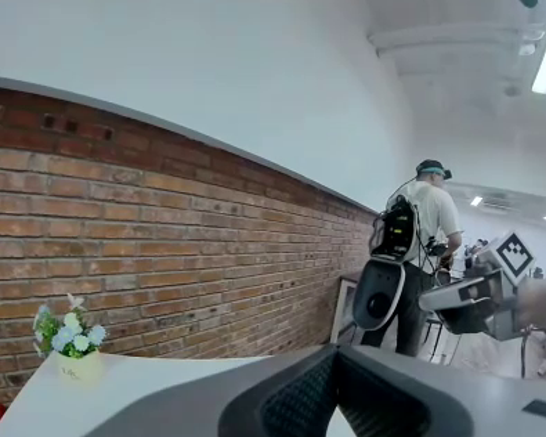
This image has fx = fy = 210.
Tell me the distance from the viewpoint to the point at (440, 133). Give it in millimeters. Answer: 2314 millimeters.
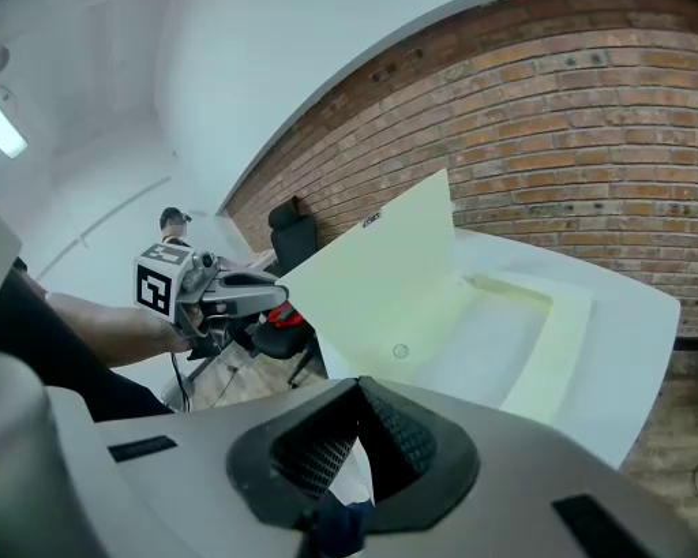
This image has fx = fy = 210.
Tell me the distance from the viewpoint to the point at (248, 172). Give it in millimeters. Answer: 1391 millimeters.
